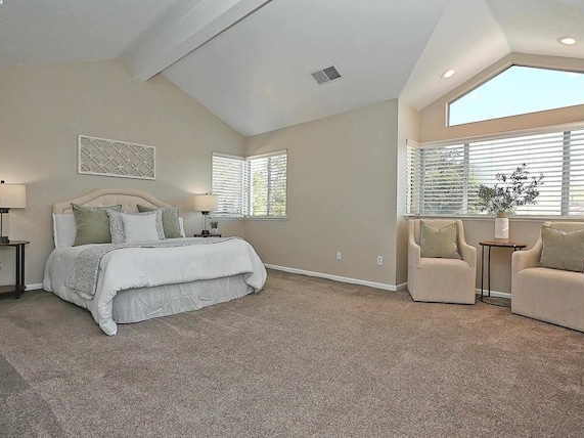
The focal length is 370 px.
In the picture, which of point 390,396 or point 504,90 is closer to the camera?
point 390,396

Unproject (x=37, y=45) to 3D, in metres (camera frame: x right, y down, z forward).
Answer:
(-2.83, -1.93, 4.18)

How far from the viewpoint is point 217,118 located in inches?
257

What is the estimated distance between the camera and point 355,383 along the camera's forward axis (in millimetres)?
2154

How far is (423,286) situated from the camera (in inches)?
161

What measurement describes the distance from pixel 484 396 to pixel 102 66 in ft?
19.0

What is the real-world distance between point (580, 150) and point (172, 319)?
457 cm

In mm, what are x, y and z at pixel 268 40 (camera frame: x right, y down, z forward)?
(-275, -2111, 4358)

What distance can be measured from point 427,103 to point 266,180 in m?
2.95

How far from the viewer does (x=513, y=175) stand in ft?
14.0

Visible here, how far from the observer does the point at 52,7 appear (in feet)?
11.5

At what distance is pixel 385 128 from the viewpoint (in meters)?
4.81

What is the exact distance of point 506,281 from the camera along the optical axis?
437cm

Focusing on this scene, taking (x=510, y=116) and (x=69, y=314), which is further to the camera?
(x=510, y=116)

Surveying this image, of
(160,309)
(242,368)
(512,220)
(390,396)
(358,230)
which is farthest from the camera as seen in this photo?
(358,230)

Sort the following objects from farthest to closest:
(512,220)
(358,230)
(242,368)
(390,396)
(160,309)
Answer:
(358,230) → (512,220) → (160,309) → (242,368) → (390,396)

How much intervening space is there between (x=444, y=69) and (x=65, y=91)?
4.81 m

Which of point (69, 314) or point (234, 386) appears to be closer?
point (234, 386)

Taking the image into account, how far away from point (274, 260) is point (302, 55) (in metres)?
3.33

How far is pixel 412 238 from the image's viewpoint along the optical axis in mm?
4527

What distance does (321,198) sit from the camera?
5.59 meters

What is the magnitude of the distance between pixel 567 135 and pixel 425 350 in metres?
3.09

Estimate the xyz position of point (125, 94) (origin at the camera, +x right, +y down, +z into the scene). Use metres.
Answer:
(-2.42, -1.81, 5.43)
